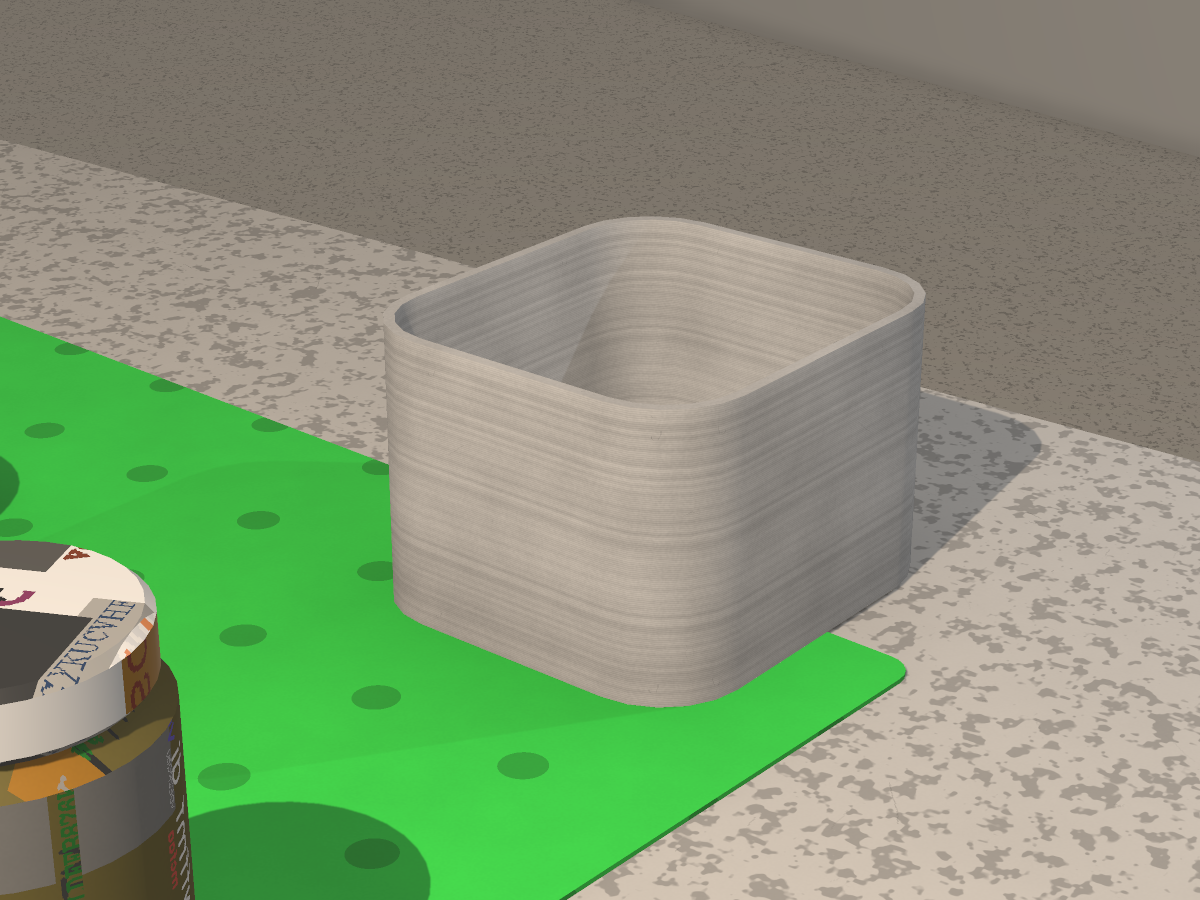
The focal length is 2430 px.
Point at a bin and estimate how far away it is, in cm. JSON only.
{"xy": [652, 495], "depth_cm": 61.1}
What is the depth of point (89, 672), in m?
0.422
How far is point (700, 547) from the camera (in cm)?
61.9
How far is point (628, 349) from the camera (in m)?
0.753
